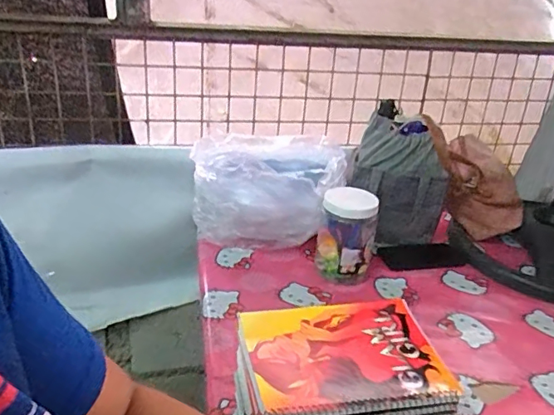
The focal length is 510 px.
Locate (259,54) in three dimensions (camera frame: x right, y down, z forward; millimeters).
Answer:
(-36, -314, 1052)

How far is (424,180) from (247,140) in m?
0.364

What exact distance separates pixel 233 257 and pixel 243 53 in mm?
461

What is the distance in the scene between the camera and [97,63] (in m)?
1.006

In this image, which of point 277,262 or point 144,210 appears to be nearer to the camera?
point 277,262

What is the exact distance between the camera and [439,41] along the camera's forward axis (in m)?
1.117

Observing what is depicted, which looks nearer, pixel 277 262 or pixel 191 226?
pixel 277 262

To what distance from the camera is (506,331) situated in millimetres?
852

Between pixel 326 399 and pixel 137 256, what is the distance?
2.533ft

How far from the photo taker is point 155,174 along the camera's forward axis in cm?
108.8

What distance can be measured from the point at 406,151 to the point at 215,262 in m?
0.437

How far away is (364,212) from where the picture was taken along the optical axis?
0.891 meters

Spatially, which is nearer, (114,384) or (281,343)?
(114,384)

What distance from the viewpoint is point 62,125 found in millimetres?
1033

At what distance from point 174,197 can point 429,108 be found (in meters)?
0.626

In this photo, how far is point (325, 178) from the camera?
0.970m

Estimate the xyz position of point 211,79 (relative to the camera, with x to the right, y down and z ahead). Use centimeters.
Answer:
(-14.4, -28.1, 112.2)

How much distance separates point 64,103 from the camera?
3.370 feet

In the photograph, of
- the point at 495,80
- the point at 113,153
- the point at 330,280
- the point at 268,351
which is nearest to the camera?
the point at 268,351

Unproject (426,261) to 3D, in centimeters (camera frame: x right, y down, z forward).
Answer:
(31.6, 11.3, 108.3)

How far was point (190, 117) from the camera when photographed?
107.8 cm

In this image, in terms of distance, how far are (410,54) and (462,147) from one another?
235 mm

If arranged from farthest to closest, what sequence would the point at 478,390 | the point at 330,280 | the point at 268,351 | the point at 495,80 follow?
the point at 495,80, the point at 330,280, the point at 478,390, the point at 268,351
